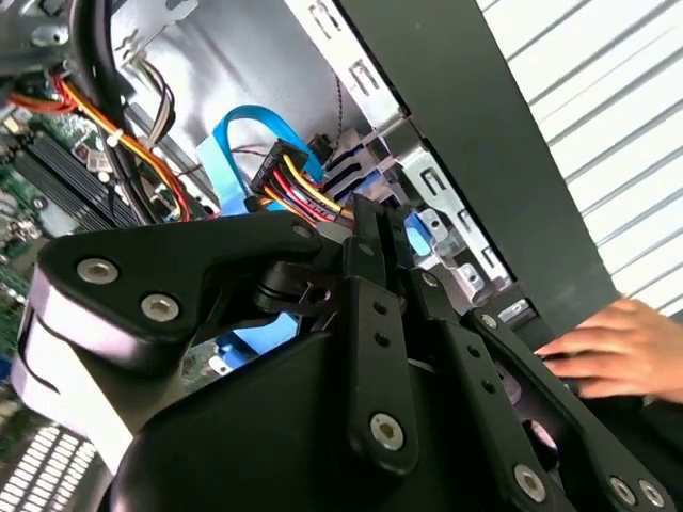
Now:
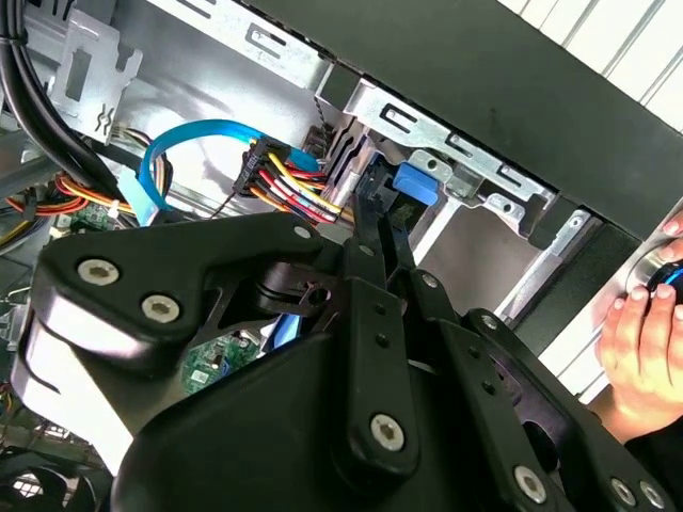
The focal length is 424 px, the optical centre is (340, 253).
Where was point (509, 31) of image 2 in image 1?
[538, 156]
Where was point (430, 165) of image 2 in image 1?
[433, 225]
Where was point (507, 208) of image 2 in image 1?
[472, 278]
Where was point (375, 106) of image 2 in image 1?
[420, 164]
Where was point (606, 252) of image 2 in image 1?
[529, 338]
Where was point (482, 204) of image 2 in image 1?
[456, 268]
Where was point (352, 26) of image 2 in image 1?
[436, 100]
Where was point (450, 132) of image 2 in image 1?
[464, 208]
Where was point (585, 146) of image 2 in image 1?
[548, 257]
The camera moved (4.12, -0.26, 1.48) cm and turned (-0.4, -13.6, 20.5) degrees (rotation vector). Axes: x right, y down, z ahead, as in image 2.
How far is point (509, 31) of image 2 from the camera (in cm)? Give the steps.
In image 1: (538, 156)
Lens distortion: small
Without the rotation = (538, 156) rotated by (0.4, 13.6, -20.5) degrees = (619, 47)
Parallax in x = 619 − 509 = 110 px
Pixels from centre = 619 − 340 = 279 px
Depth = (focal length × move right − pixels from centre × move ahead) ÷ parallax = (424 × 4.12 − 279 × 1.48) ÷ 110 = (1746.88 − 412.92) ÷ 110 = 1333.96 ÷ 110 = 12.1 cm
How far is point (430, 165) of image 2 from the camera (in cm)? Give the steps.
In image 1: (433, 225)
Lens distortion: small
Without the rotation = (433, 225) rotated by (0.4, 13.6, -20.5) degrees = (526, 167)
Parallax in x = 526 − 430 = 96 px
Pixels from centre = 526 − 340 = 186 px
Depth = (focal length × move right − pixels from centre × move ahead) ÷ parallax = (424 × 4.12 − 186 × 1.48) ÷ 96 = (1746.88 − 275.28) ÷ 96 = 1471.6 ÷ 96 = 15.3 cm
